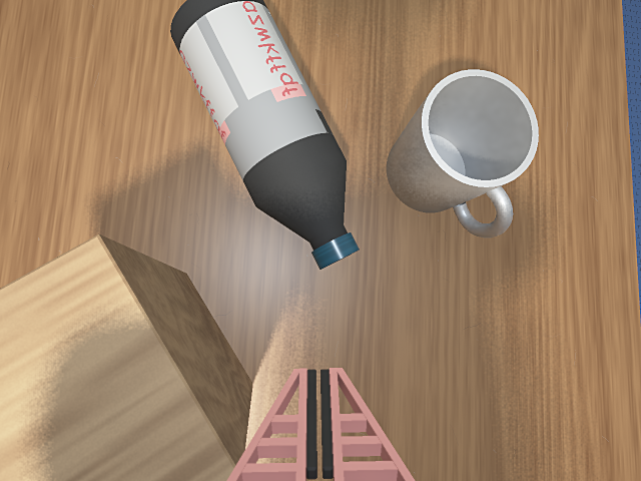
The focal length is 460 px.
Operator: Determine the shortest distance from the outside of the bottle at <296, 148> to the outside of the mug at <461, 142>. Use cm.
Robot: 3.7 centimetres
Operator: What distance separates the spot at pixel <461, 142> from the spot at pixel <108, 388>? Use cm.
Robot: 30.0 centimetres
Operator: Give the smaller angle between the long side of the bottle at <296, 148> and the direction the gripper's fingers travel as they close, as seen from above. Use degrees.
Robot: 64 deg
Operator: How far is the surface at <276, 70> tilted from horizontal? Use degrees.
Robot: 22 deg
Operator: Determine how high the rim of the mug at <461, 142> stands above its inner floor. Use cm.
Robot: 8.7 centimetres
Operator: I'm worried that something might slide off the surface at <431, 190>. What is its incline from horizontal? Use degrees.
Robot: 88 deg
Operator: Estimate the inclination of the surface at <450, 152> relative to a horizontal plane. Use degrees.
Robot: 0 deg
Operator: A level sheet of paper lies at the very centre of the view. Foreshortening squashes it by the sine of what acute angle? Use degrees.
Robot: 79 deg
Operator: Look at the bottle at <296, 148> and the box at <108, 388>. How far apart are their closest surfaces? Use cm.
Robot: 6.5 centimetres
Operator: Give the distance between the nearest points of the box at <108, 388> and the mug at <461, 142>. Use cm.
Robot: 16.1 centimetres
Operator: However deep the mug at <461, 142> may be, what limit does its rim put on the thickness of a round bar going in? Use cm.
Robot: 6.5 centimetres
